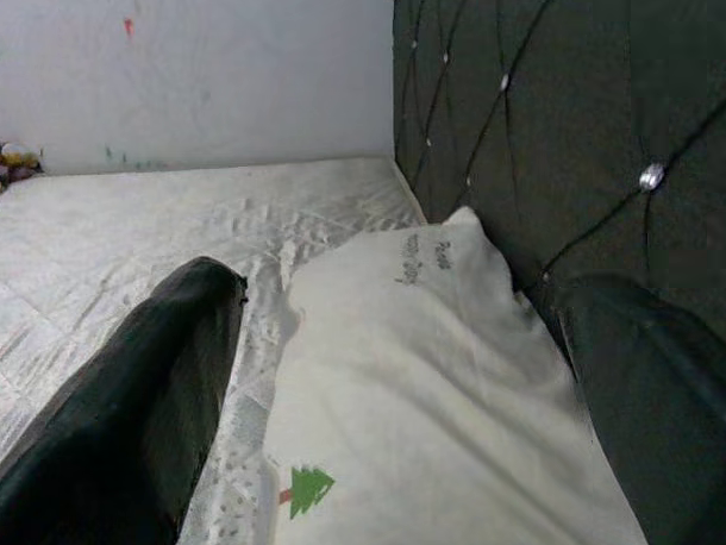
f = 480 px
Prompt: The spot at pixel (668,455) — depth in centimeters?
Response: ~7.1 cm

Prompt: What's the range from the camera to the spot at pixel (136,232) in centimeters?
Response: ~108.4 cm

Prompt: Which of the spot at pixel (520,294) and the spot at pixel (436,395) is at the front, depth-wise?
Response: The spot at pixel (436,395)

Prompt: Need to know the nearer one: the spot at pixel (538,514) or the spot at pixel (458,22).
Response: The spot at pixel (538,514)

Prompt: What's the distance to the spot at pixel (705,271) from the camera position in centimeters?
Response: ~31.5 cm

